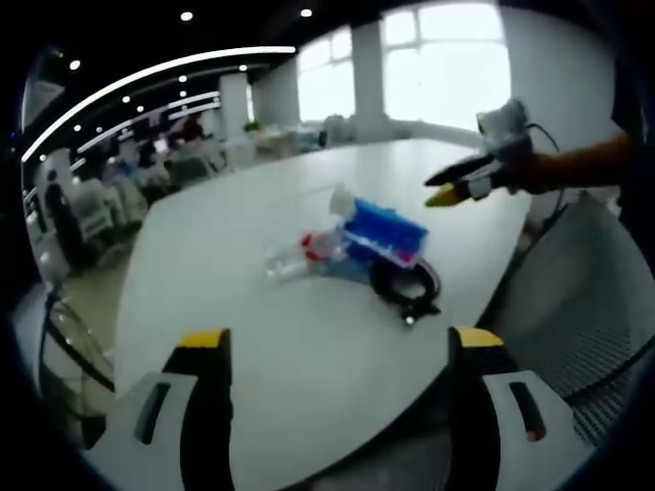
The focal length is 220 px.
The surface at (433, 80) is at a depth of 1935 millimeters.
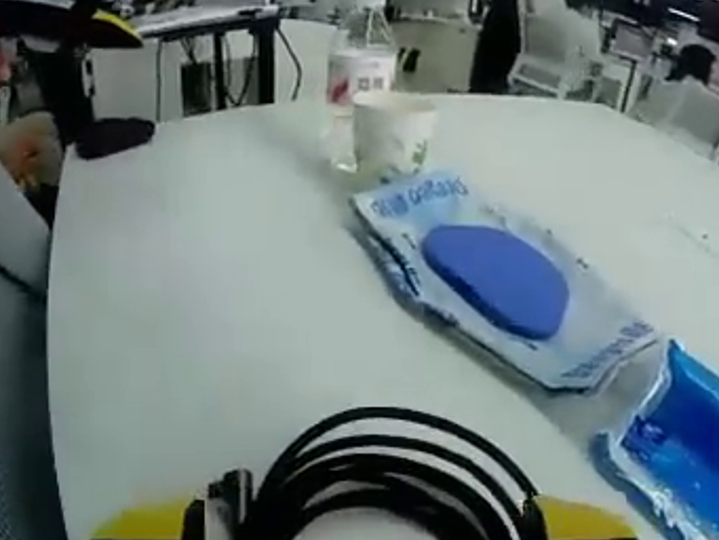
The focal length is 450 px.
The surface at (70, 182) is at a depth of 387 millimeters.
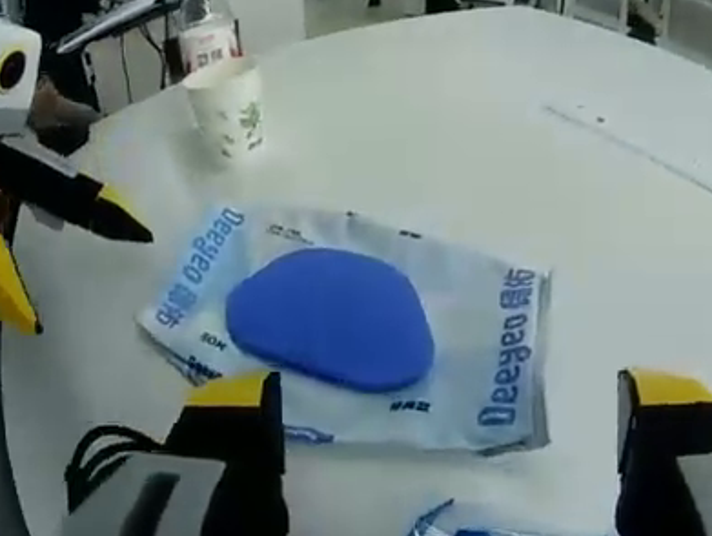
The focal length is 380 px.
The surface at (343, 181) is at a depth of 290 millimeters.
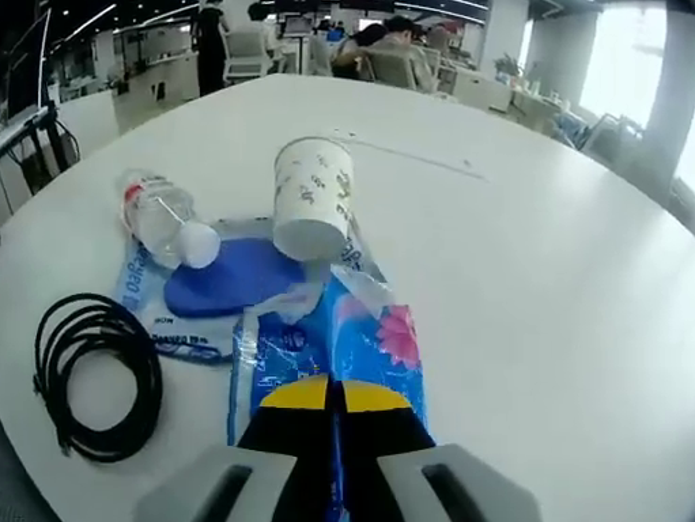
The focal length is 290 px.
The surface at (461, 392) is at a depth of 166 millimeters.
